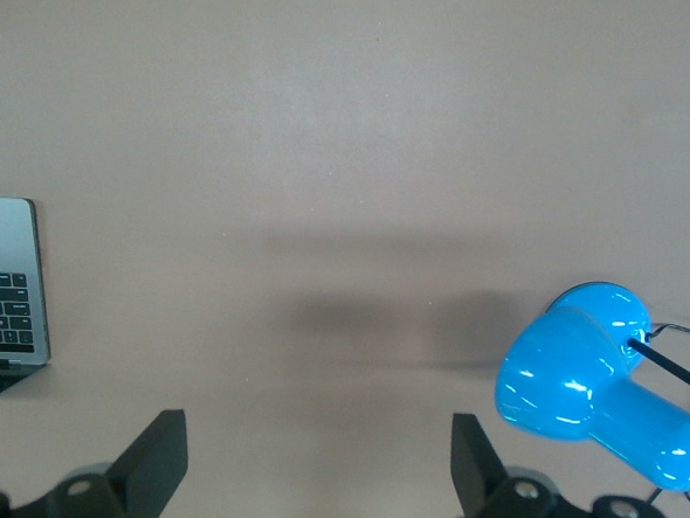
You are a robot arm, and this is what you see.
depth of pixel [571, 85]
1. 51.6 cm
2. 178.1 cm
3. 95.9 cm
1. 51.6 cm
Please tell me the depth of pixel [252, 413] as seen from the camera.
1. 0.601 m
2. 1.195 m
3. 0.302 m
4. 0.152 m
1. 0.601 m
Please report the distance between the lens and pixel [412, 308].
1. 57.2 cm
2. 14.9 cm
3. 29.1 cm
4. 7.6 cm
1. 57.2 cm
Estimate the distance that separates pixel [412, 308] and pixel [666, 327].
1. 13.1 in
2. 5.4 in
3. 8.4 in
1. 13.1 in
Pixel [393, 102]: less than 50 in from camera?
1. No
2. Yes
2. Yes
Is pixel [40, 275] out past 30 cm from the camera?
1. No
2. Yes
2. Yes
